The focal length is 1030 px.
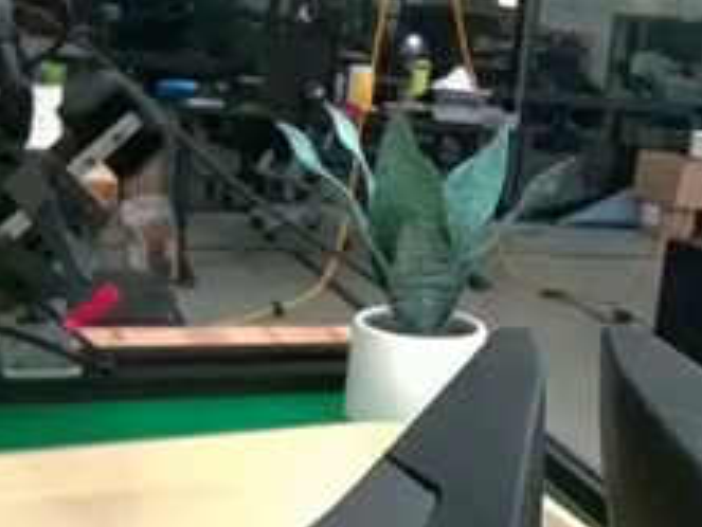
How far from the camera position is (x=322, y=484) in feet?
1.929

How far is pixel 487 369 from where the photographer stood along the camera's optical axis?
92 millimetres

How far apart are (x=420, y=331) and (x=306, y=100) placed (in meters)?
3.203

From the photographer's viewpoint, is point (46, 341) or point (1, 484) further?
point (46, 341)

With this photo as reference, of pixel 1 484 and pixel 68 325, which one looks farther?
pixel 68 325

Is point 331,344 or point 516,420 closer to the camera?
point 516,420

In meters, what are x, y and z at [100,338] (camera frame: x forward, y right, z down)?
(0.818, -0.186, 0.055)

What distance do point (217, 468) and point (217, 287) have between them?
3175mm

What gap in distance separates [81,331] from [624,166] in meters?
4.278

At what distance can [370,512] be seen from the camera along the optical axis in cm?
6.8

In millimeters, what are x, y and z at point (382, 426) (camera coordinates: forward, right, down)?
(657, 22, 102)

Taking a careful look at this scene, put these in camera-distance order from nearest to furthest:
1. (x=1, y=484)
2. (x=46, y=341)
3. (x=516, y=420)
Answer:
1. (x=516, y=420)
2. (x=1, y=484)
3. (x=46, y=341)

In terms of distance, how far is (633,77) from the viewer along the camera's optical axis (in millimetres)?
4729

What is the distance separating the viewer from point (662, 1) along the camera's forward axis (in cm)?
469.0

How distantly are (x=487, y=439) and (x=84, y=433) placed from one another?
635mm

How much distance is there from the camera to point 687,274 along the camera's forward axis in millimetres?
3378

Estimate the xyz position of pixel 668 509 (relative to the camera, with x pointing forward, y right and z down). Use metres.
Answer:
(0.080, 0.025, 0.020)

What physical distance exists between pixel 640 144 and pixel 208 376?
14.237 ft

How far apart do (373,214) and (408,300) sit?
0.066m

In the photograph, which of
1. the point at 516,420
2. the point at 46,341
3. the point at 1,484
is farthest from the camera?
the point at 46,341

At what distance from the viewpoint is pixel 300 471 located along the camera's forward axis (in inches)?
23.50

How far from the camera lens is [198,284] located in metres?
3.773

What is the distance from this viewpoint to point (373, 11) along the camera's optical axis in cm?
436.0
